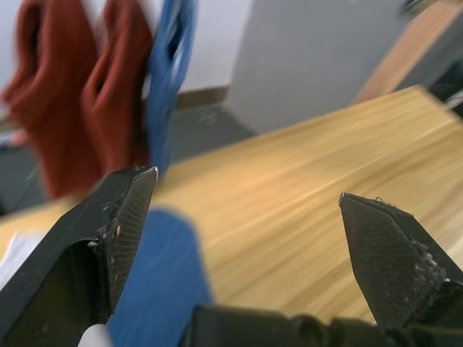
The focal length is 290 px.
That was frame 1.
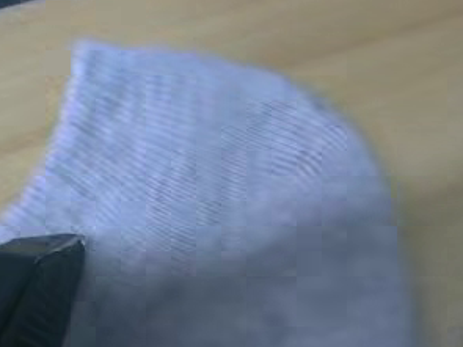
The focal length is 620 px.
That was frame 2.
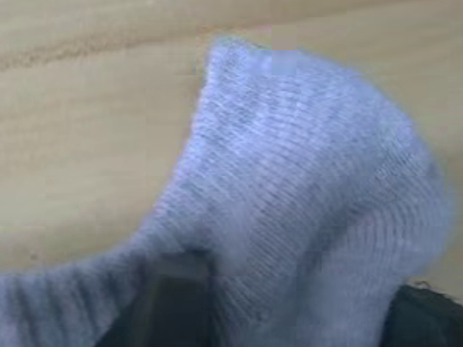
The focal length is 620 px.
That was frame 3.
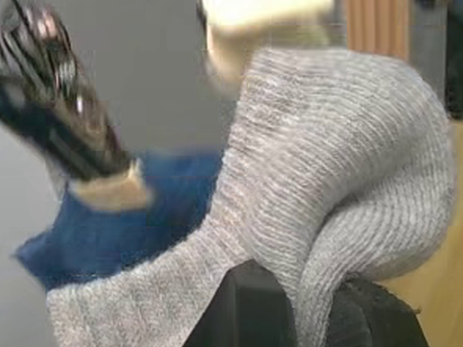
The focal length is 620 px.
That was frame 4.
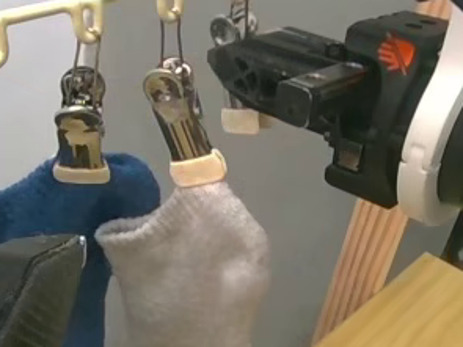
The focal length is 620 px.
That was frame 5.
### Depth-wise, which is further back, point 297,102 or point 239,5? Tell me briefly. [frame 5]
My answer is point 239,5.

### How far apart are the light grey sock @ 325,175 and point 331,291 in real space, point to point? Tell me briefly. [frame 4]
approx 0.018 m

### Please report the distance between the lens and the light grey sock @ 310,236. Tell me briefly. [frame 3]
Somewhere near 0.092 m.

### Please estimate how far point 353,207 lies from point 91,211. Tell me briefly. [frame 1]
roughly 0.081 m

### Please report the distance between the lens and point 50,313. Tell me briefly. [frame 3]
I'd estimate 0.089 m.

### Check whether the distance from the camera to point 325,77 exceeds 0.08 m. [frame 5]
Yes

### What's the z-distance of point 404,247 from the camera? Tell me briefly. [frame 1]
Estimated at 0.070 m.

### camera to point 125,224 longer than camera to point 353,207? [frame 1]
No

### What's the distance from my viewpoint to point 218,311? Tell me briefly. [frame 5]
Point 218,311 sits about 0.270 m away.

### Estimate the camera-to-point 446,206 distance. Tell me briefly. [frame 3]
About 0.099 m.

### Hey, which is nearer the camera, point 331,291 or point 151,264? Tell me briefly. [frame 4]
Point 331,291 sits closer.

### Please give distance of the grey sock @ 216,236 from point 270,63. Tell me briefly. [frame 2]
About 0.041 m, straight-line.

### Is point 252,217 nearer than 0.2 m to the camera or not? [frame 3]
Yes

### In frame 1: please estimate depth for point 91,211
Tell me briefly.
It's about 0.064 m away.

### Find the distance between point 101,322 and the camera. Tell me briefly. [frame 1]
Close to 0.069 m.

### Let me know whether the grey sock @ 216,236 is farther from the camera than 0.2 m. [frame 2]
No

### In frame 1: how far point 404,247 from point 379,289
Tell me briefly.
Roughly 0.016 m in a straight line.

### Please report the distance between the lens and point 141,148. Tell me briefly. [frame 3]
It's roughly 0.116 m from the lens.

